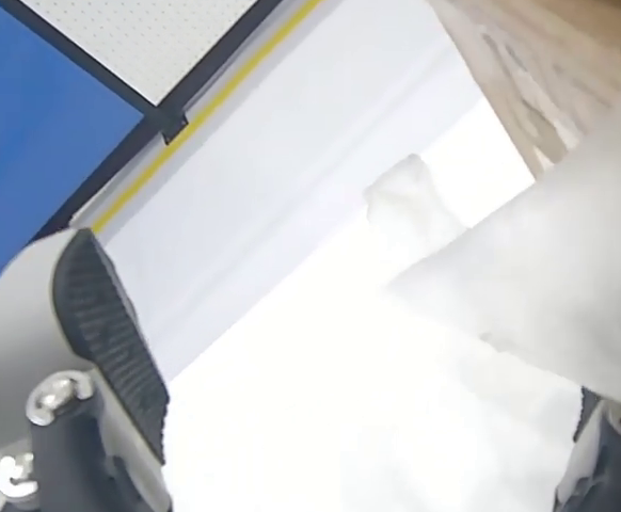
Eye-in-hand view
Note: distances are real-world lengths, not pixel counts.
**Question:** distance the spot at (82, 132) and the spot at (253, 220)
**Answer:** Approx. 1.02 m.

**Question:** how far away is the spot at (82, 132) from the camera in this shot
**Answer:** Approx. 2.13 m.

**Question:** Checking: how far is the spot at (205, 77) from the spot at (378, 242)?
**Answer:** Approx. 2.08 m.

**Question:** please estimate depth for the spot at (3, 196)
**Answer:** Approx. 2.17 m.

